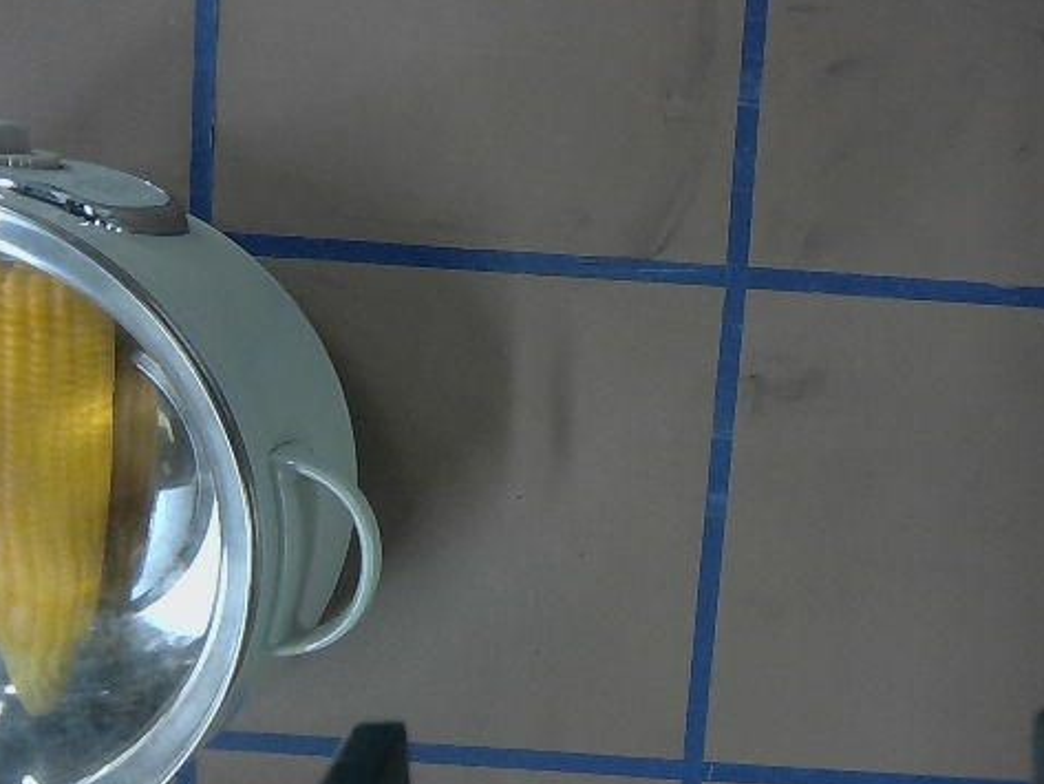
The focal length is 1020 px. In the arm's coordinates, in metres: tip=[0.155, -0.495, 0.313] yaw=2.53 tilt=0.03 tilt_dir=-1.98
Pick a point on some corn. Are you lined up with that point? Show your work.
Corn: at (40, 347)
Spot straight below the gripper: (668, 440)
Offset right in the picture ≈ -0.231 m
Offset up in the picture ≈ 0.052 m
Picture right, in the arm's axes = (cos(yaw), sin(yaw)) = (cos(2.53), sin(2.53)) = (-0.819, 0.574)
Picture up, in the arm's axes = (-sin(yaw), cos(yaw)) = (-0.574, -0.819)
Move = offset right × picture right + offset up × picture up = -0.231 × (-0.819, 0.574) + 0.052 × (-0.574, -0.819) = (0.159, -0.175) m
Target = tip + move = (0.155, -0.495) + (0.159, -0.175) = (0.314, -0.670) m
Length of the move = √(0.159² + (-0.175)²) = 0.236 m
Lined up (within 0.02 m)? 0.236 ≥ 0.02, so no
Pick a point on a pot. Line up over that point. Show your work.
Pot: at (148, 515)
Spot straight below the gripper: (668, 440)
Offset right in the picture ≈ -0.209 m
Offset up in the picture ≈ -0.017 m
Picture right, in the arm's axes = (cos(yaw), sin(yaw)) = (cos(2.53), sin(2.53)) = (-0.819, 0.574)
Picture up, in the arm's axes = (-sin(yaw), cos(yaw)) = (-0.574, -0.819)
Move = offset right × picture right + offset up × picture up = -0.209 × (-0.819, 0.574) + (-0.017) × (-0.574, -0.819) = (0.181, -0.106) m
Target = tip + move = (0.155, -0.495) + (0.181, -0.106) = (0.336, -0.601) m
Length of the move = √(0.181² + (-0.106)²) = 0.210 m
Lined up to begin with (within 0.02 m)? 0.210 ≥ 0.02, so no
